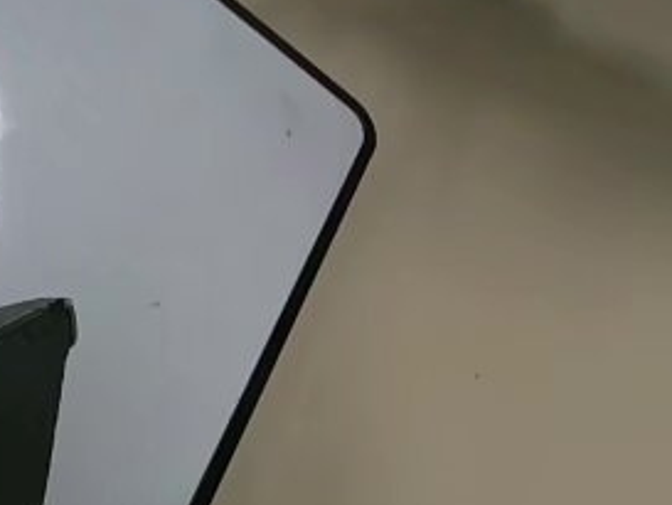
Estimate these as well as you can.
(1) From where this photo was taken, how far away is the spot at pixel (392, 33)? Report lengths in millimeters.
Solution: 373 mm
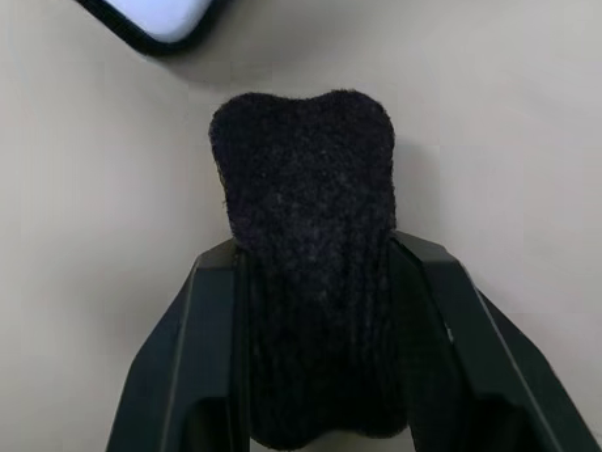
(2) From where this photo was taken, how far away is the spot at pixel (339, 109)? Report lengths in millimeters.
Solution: 96 mm
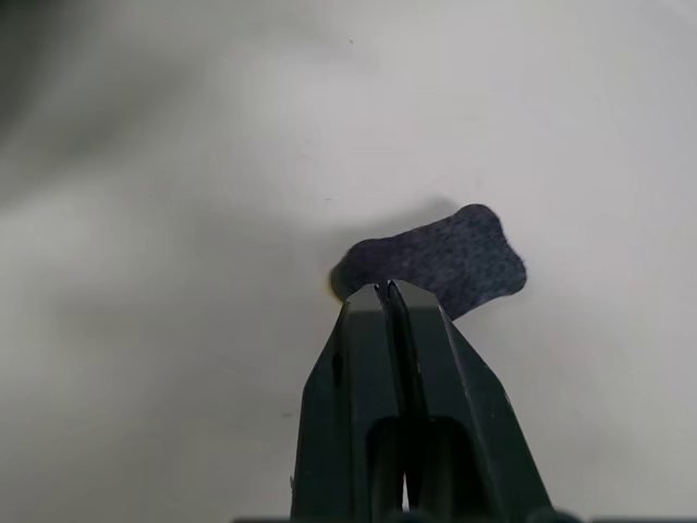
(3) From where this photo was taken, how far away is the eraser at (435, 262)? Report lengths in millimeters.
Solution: 142 mm
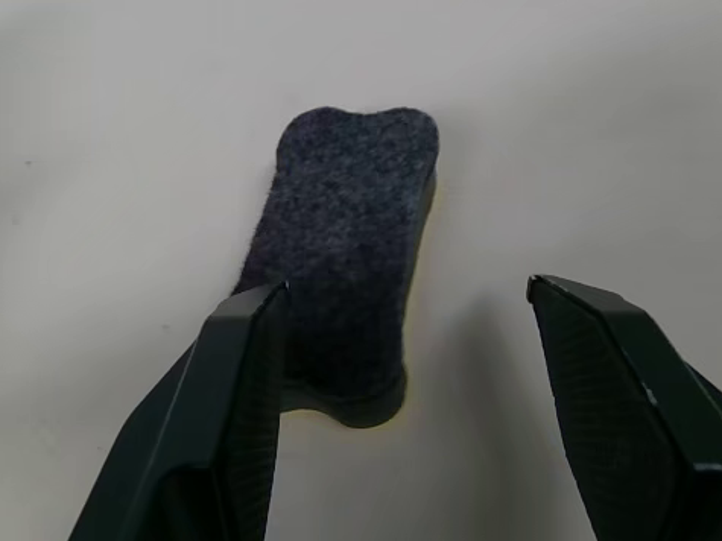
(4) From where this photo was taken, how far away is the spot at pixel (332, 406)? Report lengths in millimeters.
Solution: 113 mm
